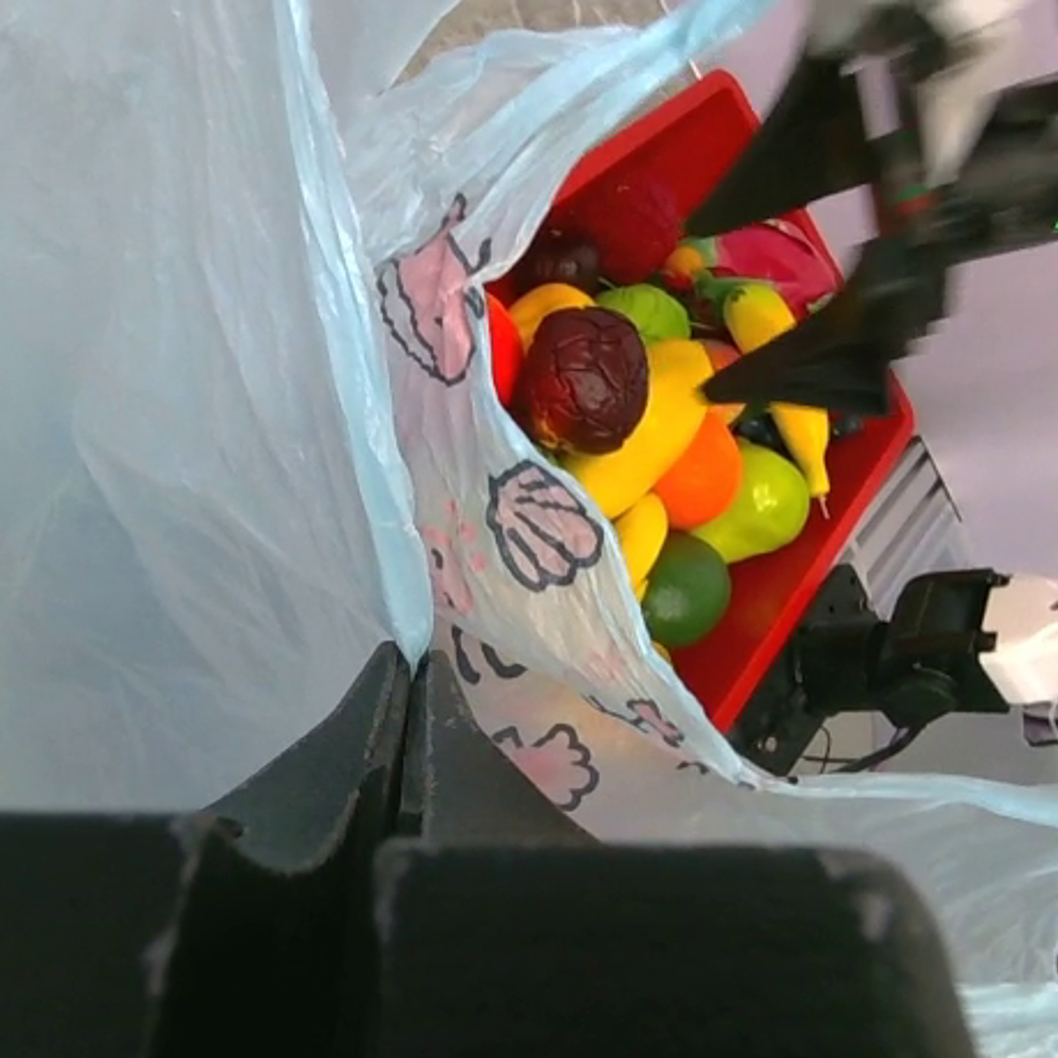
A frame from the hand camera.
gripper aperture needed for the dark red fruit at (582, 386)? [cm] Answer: Roughly 6.0 cm.
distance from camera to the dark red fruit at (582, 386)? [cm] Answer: The depth is 41.7 cm.
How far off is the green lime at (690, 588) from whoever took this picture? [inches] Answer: 20.2 in or so.
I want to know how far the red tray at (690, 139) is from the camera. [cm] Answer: The camera is 60.2 cm from the red tray at (690, 139).
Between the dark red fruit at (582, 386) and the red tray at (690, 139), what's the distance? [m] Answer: approx 0.292 m
